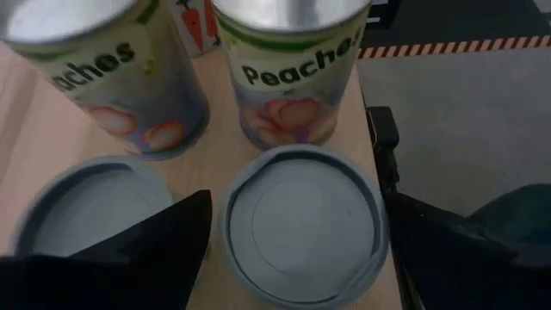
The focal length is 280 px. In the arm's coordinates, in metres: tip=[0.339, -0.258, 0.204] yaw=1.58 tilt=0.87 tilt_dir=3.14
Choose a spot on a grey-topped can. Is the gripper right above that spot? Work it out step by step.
Grey-topped can: pixel (305, 225)
Spot straight below the gripper: (303, 206)
Offset right in the picture ≈ 0.000 m
Offset up in the picture ≈ -0.008 m
Picture right, in the arm's axes = (cos(yaw), sin(yaw)) = (cos(1.58), sin(1.58)) = (-0.009, 1.000)
Picture up, in the arm's axes = (-sin(yaw), cos(yaw)) = (-1.000, -0.009)
Move = offset right × picture right + offset up × picture up = 0.000 × (-0.009, 1.000) + (-0.008) × (-1.000, -0.009) = (0.008, 0.000) m
Target = tip + move = (0.339, -0.258) + (0.008, 0.000) = (0.347, -0.258) m
Length of the move = √(0.008² + 0.000²) = 0.008 m
Lined up (within 0.02 m)? 0.008 < 0.02, so yes
